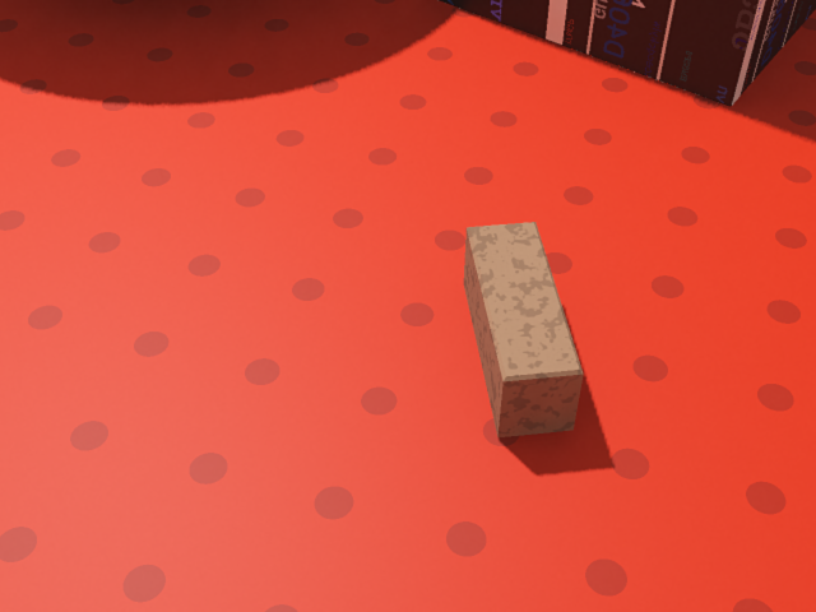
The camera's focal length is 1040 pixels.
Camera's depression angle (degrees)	45 degrees
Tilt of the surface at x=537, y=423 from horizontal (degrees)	90 degrees
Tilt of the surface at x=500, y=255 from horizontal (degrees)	0 degrees
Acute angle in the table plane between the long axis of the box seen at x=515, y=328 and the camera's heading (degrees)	7 degrees
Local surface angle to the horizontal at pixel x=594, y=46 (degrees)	90 degrees
